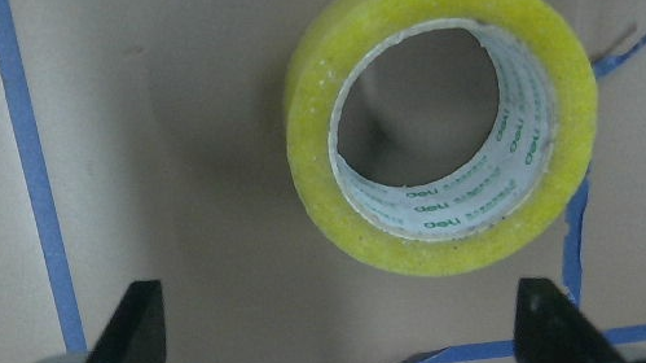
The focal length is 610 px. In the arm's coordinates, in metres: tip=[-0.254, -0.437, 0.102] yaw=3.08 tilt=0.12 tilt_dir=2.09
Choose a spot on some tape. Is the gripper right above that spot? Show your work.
Tape: pixel (447, 226)
Where the gripper would land: (319, 205)
Error right in the picture ~ 0.050 m
Error up in the picture ~ -0.014 m
Picture right, in the arm's axes = (cos(yaw), sin(yaw)) = (cos(3.08), sin(3.08)) = (-0.998, 0.062)
Picture up, in the arm's axes = (-sin(yaw), cos(yaw)) = (-0.062, -0.998)
Move = error right * picture right + error up * picture up = 0.050 * (-0.998, 0.062) + (-0.014) * (-0.062, -0.998) = (-0.049, 0.017) m
New position = tip + move = (-0.254, -0.437) + (-0.049, 0.017) = (-0.303, -0.420) m
Length of the move = sqrt((-0.049)**2 + 0.017**2) = 0.052 m
Lined up (within 0.02 m)? 0.052 >= 0.02, so no
